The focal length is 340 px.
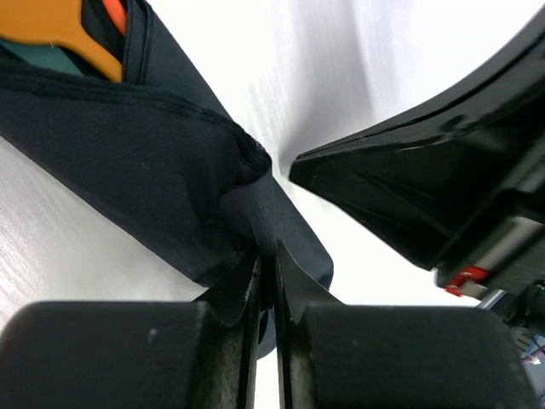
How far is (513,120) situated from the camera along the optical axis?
102mm

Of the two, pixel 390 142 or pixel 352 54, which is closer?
pixel 390 142

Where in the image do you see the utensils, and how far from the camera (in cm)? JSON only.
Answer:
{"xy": [60, 34], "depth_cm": 11.1}

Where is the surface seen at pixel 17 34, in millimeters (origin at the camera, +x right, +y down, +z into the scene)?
(-82, -55, 106)

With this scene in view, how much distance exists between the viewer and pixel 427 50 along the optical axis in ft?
0.678

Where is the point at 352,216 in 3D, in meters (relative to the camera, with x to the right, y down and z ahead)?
(0.038, 0.005, 0.162)

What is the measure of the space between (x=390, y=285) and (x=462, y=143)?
0.524 feet

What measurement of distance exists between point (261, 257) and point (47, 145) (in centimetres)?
8.7

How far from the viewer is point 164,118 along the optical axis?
5.34 inches

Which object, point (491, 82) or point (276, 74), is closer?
point (491, 82)

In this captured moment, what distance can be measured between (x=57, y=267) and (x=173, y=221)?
0.162ft

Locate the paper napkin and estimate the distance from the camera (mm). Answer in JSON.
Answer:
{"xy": [145, 170], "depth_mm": 137}

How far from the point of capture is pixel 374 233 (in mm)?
157

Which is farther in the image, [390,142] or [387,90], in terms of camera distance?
[387,90]

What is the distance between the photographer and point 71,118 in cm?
11.9

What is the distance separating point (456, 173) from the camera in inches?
4.97

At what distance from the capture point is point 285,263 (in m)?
0.114

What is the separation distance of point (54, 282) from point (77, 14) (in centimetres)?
10.3

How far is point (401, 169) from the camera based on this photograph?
0.448ft
